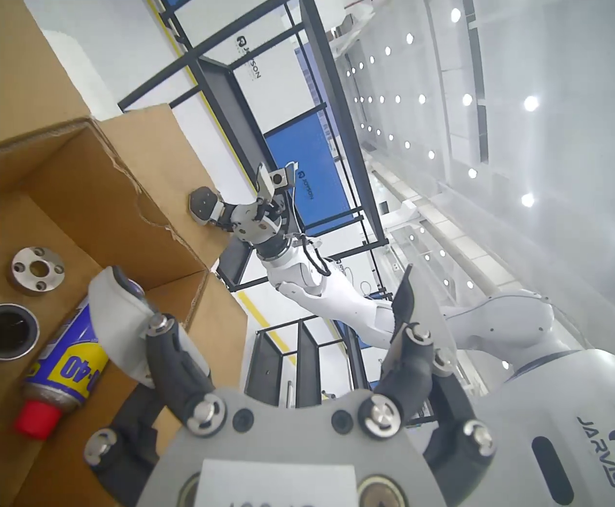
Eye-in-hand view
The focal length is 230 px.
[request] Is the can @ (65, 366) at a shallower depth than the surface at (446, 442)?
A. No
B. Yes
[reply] A
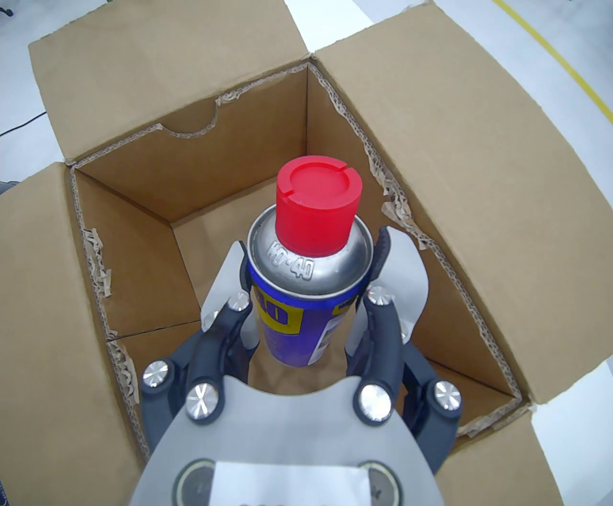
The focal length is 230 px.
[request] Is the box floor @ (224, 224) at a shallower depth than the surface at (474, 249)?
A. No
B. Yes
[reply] A
